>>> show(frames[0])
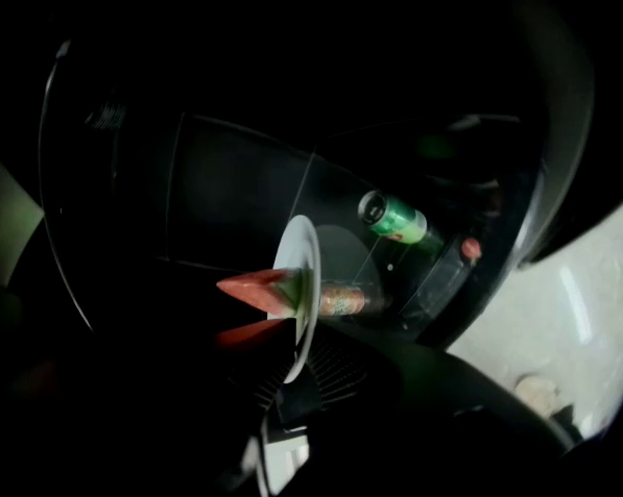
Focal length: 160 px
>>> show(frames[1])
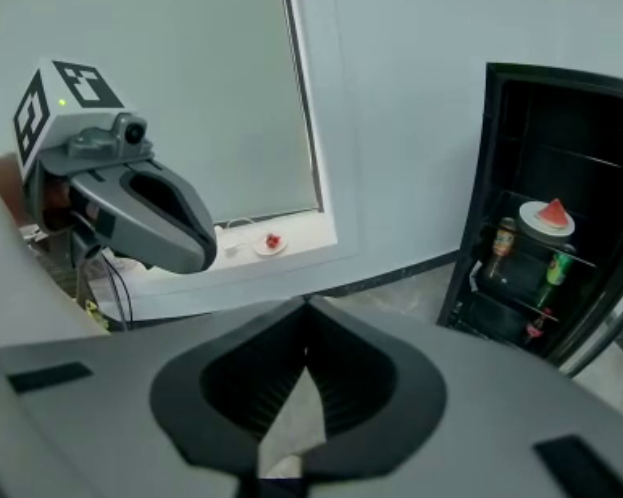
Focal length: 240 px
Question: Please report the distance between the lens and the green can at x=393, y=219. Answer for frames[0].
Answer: 198 mm.

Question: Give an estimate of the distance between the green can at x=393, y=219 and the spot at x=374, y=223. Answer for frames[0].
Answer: 26 mm.

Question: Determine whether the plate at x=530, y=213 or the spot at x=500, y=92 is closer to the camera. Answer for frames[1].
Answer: The spot at x=500, y=92.

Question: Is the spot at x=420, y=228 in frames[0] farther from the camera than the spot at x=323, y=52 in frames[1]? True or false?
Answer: False.

